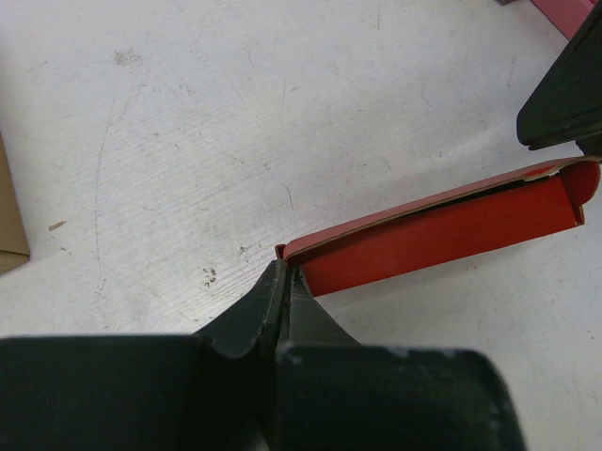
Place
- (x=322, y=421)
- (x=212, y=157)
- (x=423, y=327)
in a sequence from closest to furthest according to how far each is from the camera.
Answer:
(x=322, y=421)
(x=423, y=327)
(x=212, y=157)

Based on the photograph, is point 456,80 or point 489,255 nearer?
point 489,255

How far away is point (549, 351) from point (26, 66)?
40.3 centimetres

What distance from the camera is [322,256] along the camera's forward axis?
151 mm

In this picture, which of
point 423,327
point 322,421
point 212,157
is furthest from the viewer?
point 212,157

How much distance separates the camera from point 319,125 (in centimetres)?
25.0

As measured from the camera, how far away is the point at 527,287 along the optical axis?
226mm

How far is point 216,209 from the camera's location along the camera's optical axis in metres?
0.243

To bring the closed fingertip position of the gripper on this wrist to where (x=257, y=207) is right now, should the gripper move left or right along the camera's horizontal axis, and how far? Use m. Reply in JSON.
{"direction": "left", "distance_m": 0.022}

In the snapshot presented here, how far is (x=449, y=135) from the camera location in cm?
24.5

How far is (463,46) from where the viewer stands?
256 millimetres

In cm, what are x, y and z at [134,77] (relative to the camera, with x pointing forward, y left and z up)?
(26.3, 11.8, 10.9)

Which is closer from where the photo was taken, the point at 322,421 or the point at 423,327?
the point at 322,421

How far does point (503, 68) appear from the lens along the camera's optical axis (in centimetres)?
25.2

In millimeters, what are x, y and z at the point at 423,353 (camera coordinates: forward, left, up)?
(33, -11, -11)

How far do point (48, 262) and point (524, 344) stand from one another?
306 millimetres

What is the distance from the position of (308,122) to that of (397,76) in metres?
0.070

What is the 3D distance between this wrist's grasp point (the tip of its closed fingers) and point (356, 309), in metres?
0.094

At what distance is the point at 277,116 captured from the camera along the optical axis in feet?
0.830

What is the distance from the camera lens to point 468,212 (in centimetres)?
14.8

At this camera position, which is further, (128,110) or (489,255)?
(128,110)

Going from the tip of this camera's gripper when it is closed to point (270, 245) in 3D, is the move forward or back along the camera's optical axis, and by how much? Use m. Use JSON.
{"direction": "forward", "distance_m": 0.088}

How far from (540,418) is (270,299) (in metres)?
0.206

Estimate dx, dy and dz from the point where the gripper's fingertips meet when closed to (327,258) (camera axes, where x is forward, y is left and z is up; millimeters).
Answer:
(1, -17, 5)

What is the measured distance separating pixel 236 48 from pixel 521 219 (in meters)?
0.218

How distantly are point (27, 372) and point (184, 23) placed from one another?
11.63 inches

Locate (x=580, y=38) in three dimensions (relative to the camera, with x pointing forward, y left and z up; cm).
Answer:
(12.1, -9.3, 6.3)
